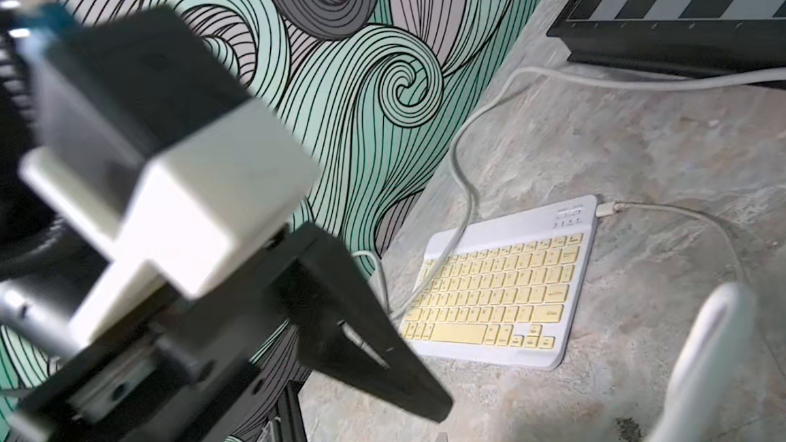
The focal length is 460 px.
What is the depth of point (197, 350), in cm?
15.3
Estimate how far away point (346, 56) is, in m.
0.645
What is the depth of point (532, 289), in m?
0.405
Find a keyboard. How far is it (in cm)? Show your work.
Pixel: (496, 308)
Edges: (487, 362), (505, 217)
Span in pixels = sqrt((505 - 487)^2 + (362 - 217)^2) = 146 px
True span ≈ 14.7 cm
Distance from the camera = focal length * true span / span in pixels = 460 * 14.7 / 146 = 46.3 cm
